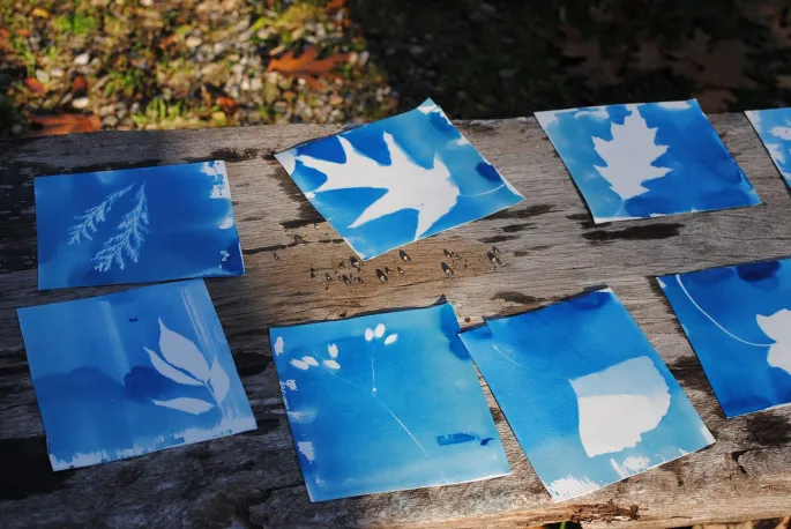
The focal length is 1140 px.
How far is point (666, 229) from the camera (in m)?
0.976
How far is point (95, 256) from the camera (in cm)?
87.2
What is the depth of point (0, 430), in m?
0.773
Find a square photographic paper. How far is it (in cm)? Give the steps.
Location: (586, 393)
Edges: (486, 321), (676, 457)
Apparent size = √((676 - 486)² + (457 - 321)²) = 234 px
Real size ≈ 17.5 cm
Depth = focal length × real size / apparent size = 1140 × 17.5 / 234 = 85.3 cm
